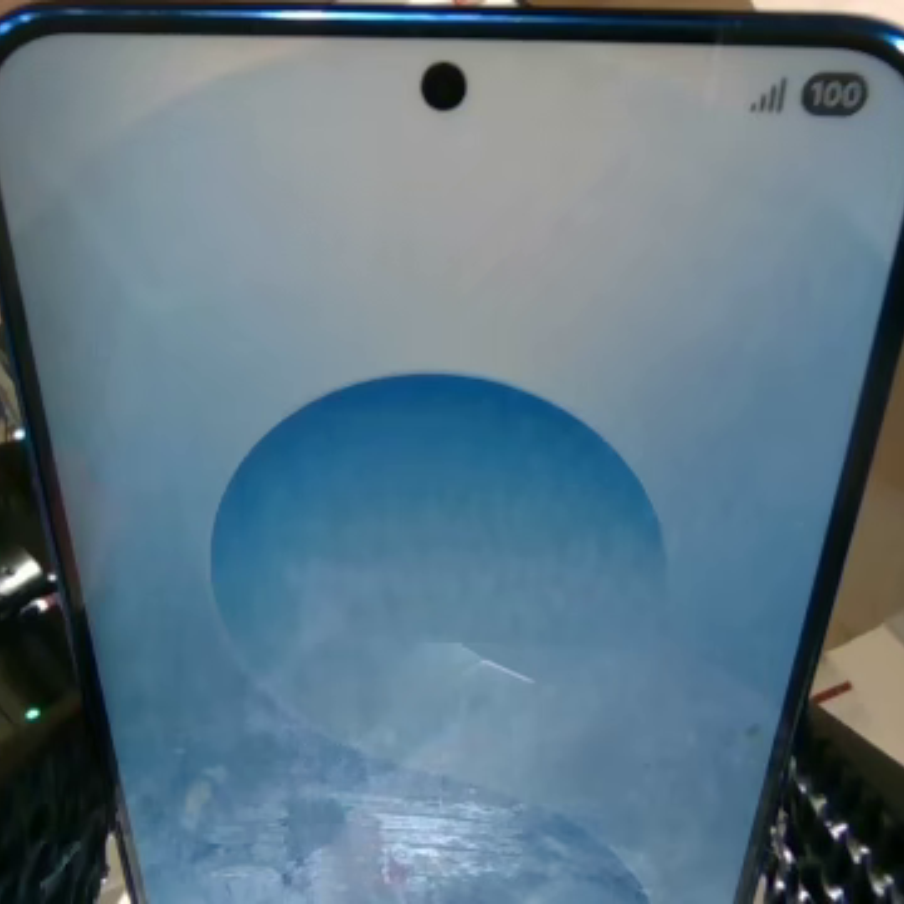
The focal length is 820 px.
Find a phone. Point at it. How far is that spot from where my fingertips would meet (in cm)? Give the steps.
Where the fingertips would meet: at (440, 741), depth ≈ 9.5 cm
Phone: at (455, 272), depth ≈ 6.7 cm
Forward = object depth - fingertip depth = 6.7 - 9.5 = -2.8 cm
Right of the fingertips ≈ 0.2 cm
Down from the fingertips ≈ -4.8 cm
Distance = √(forward² + right² + down²) = √((-2.8)² + 0.2² + (-4.8)²) = 5.6 cm
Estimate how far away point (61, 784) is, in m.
0.079
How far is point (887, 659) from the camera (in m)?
2.879
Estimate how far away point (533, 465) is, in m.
0.073
